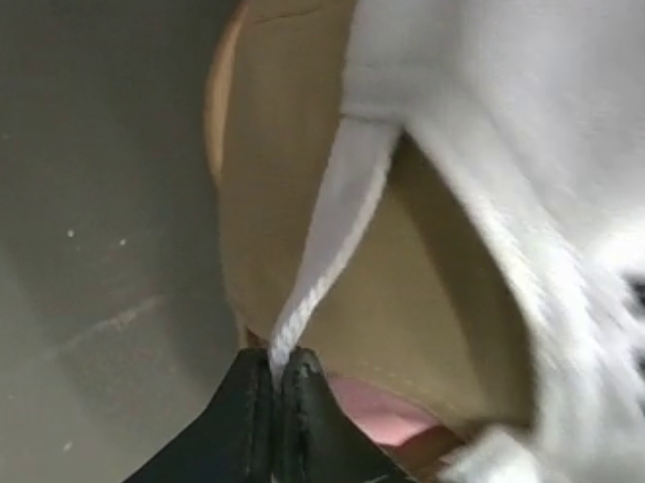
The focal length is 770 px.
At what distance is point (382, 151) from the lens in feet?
0.422

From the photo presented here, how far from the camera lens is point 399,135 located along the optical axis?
129 mm

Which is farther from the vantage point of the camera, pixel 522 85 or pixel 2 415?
pixel 2 415

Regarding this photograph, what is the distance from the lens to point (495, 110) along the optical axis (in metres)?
0.122

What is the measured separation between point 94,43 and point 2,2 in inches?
1.45

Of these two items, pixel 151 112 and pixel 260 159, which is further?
pixel 151 112

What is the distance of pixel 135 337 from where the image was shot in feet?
1.061

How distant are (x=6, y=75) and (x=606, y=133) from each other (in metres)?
0.245

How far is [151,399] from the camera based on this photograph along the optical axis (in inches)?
13.00

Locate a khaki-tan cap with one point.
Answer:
[313, 131]

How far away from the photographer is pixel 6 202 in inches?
11.72

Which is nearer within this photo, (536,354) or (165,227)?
(536,354)

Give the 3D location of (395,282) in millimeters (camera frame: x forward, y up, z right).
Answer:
(138, -7, 13)

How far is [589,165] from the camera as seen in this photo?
117mm

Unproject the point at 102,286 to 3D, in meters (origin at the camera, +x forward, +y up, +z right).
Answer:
(0.315, -0.019, -0.093)

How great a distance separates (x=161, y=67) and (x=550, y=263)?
0.227 meters

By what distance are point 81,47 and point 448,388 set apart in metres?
0.223

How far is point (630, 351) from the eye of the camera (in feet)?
0.388
